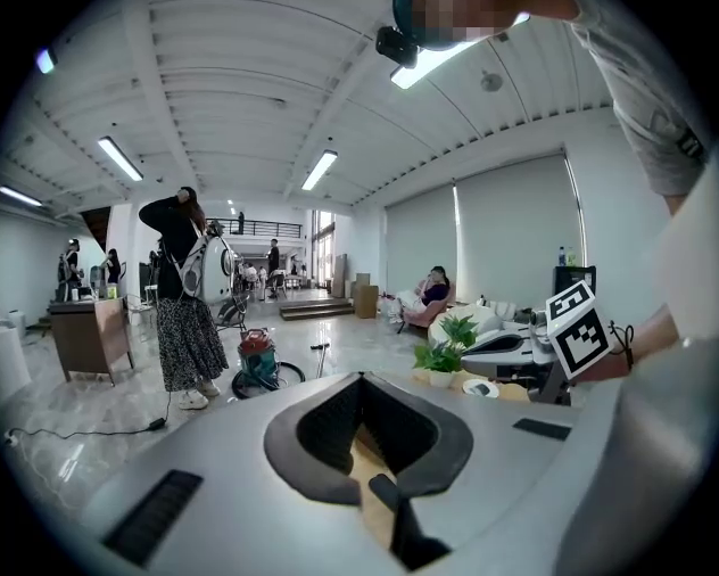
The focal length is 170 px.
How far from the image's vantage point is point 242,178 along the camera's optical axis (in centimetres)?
264.9

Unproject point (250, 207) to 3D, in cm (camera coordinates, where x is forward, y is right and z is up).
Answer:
(545.5, -405.8, 301.5)

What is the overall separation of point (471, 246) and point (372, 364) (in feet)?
7.36

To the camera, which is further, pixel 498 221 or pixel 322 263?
pixel 322 263

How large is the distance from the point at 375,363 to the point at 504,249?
2280 millimetres

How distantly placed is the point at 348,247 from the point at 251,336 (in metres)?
3.99

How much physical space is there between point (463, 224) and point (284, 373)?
3135 mm

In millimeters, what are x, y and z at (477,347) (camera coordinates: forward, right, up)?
(223, 178, -90)

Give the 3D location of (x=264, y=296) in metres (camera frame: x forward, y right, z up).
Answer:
(4.203, -2.514, -0.225)

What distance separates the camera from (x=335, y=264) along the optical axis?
16.788 ft

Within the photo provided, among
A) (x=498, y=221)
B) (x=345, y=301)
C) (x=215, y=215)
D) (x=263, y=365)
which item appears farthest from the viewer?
(x=215, y=215)

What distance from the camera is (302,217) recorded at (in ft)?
18.41

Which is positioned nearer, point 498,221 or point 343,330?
point 498,221

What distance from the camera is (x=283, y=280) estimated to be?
4.28 m

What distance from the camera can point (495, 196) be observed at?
1.94m

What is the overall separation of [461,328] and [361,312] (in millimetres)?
3173

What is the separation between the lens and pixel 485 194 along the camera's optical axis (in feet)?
6.74

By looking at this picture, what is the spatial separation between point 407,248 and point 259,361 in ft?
10.36

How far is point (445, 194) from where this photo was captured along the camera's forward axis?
2.60 m

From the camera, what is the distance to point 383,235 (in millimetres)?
3817

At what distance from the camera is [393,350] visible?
7.005ft

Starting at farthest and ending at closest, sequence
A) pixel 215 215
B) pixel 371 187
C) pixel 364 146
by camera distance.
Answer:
pixel 215 215
pixel 371 187
pixel 364 146
